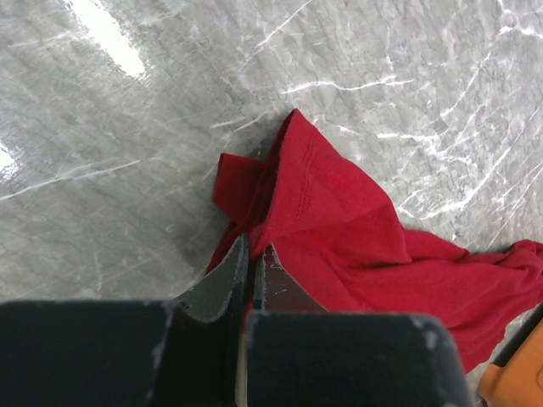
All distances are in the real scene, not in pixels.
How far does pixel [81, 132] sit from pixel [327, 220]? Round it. 16cm.
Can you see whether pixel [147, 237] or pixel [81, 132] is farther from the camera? Pixel [147, 237].
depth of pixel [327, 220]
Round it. 24cm.
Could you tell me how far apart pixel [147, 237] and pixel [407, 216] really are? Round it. 25cm.
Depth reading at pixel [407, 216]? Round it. 34cm.
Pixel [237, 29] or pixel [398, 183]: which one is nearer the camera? Pixel [237, 29].
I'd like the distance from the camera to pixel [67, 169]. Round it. 18cm.
